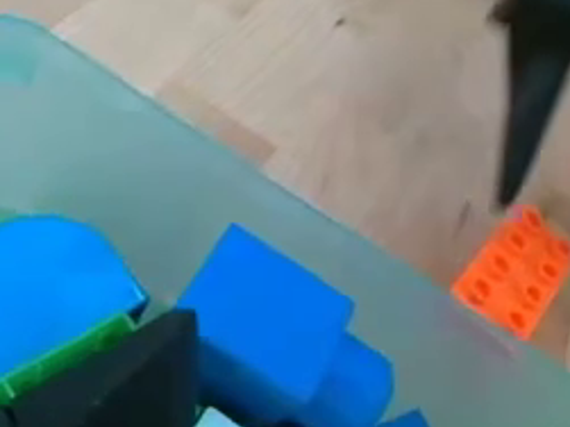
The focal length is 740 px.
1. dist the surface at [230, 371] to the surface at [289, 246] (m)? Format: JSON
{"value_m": 0.038}
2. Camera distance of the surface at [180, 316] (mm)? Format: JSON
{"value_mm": 106}
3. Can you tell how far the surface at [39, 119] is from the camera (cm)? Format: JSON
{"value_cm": 20.2}
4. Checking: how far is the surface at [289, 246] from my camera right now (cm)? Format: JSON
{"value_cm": 19.8}
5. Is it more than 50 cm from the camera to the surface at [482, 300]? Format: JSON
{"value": false}
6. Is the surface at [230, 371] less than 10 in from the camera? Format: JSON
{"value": true}
